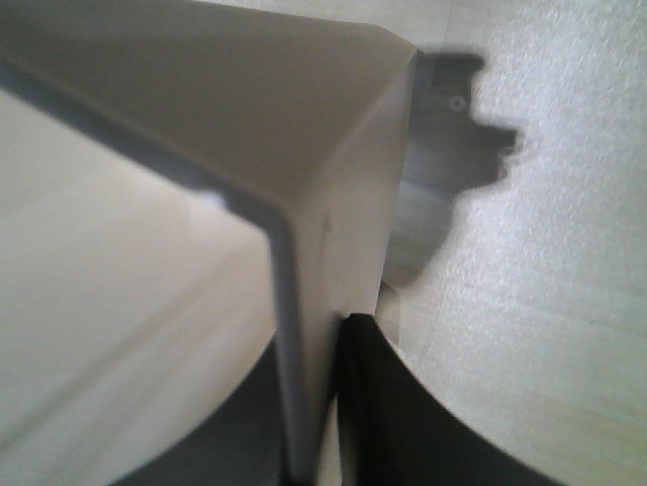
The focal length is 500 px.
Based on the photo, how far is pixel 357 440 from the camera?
6.8 centimetres

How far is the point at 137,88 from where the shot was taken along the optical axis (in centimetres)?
7.2

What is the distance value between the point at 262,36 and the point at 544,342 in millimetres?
668

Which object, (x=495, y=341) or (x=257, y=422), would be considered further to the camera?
(x=495, y=341)

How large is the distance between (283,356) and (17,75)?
0.061 meters

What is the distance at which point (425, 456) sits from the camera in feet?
0.209

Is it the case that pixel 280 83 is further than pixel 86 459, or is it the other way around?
pixel 86 459

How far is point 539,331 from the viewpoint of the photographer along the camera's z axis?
683 mm

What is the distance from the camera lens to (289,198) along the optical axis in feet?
0.197

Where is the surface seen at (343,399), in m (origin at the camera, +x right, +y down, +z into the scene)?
(0.003, 0.030, 0.089)

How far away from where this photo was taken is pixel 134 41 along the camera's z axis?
88 millimetres

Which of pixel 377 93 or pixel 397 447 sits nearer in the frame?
pixel 397 447

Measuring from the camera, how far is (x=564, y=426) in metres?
0.695

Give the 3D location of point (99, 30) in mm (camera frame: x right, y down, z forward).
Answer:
(-37, -32, 84)

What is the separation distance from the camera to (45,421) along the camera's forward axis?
8.48 inches

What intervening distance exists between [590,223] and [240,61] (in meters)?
0.648

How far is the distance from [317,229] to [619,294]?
69.1 centimetres

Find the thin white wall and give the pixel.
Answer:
[314, 305]
